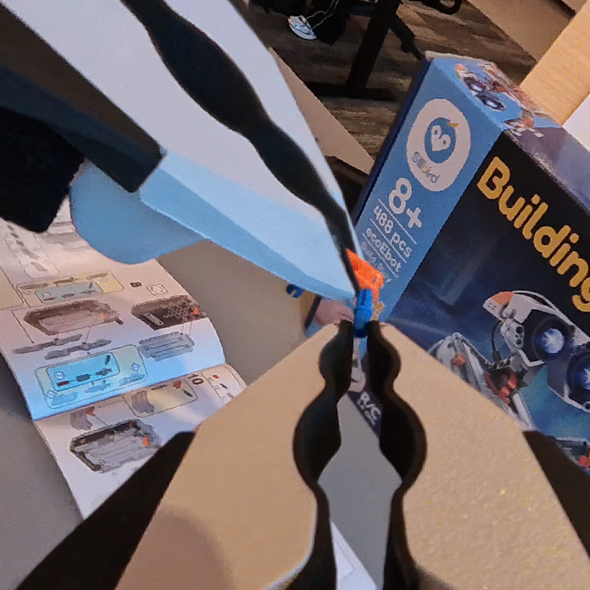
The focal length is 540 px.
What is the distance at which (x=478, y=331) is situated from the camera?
29.3 centimetres

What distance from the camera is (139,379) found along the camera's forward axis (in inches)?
14.05

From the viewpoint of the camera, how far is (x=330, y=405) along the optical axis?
0.335 feet

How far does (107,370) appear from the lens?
0.347m

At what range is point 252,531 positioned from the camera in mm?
74

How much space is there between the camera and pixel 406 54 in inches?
132.67

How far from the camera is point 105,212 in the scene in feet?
0.513

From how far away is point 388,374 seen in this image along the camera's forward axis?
11.4 centimetres
